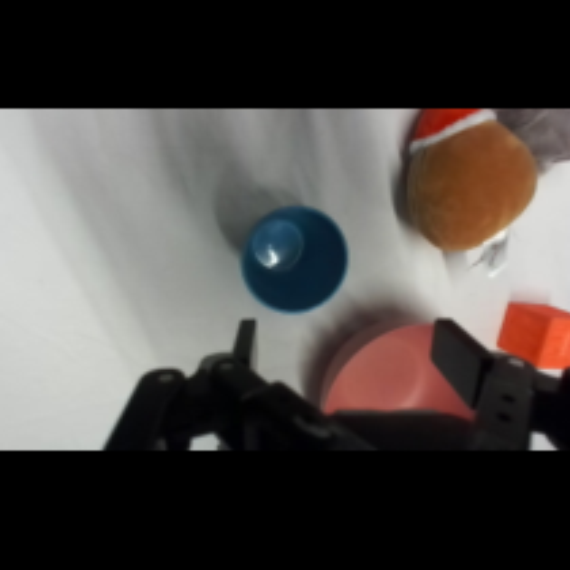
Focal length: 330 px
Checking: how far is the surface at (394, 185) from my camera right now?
316 millimetres.
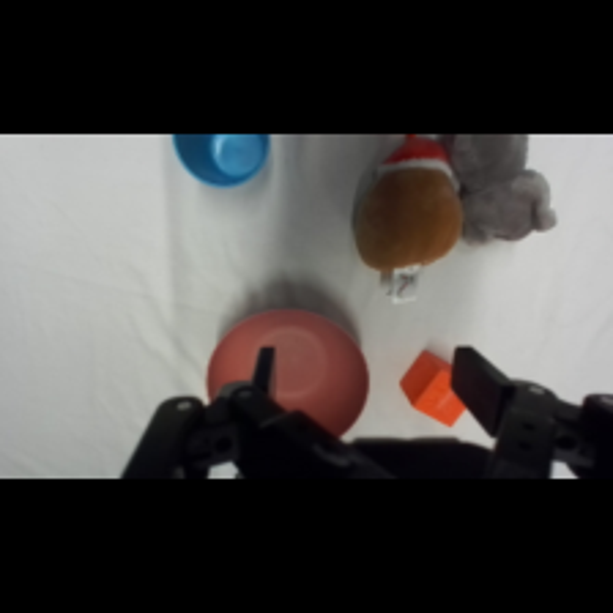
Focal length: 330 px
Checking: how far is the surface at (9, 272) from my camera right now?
375 millimetres.
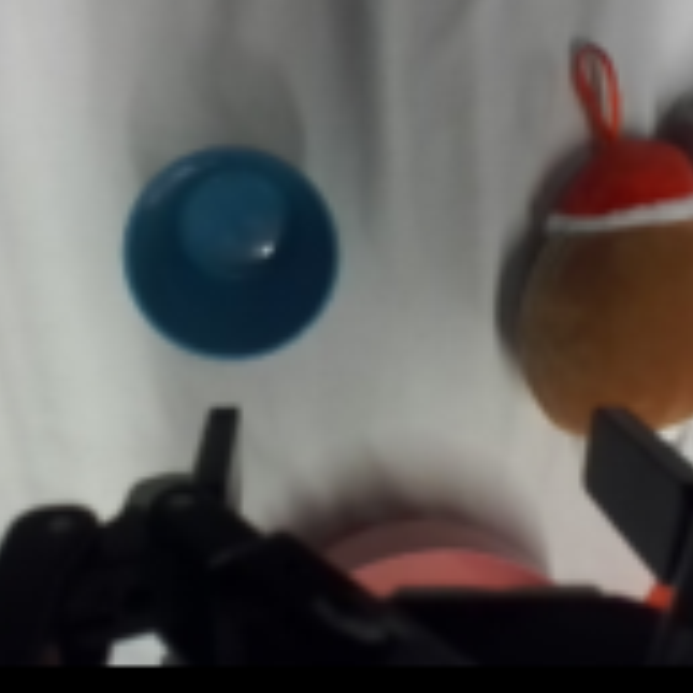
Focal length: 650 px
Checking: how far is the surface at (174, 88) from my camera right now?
287 millimetres.
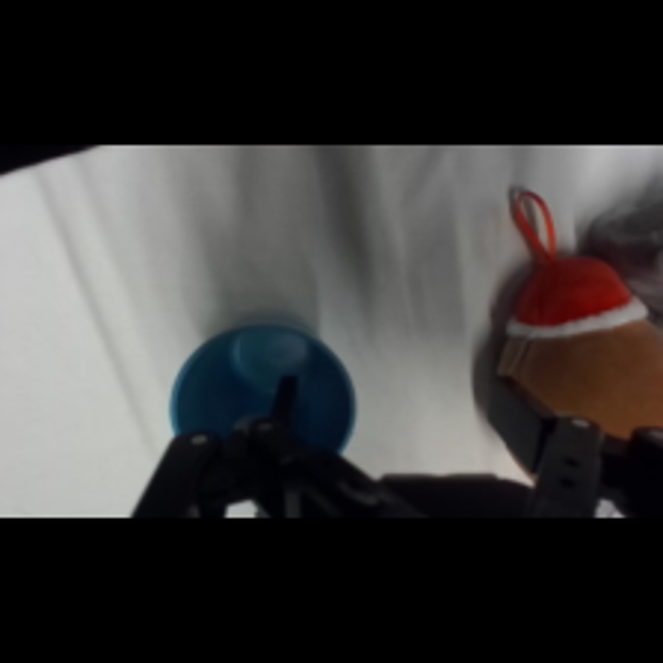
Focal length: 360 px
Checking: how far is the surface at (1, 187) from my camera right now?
193 millimetres.
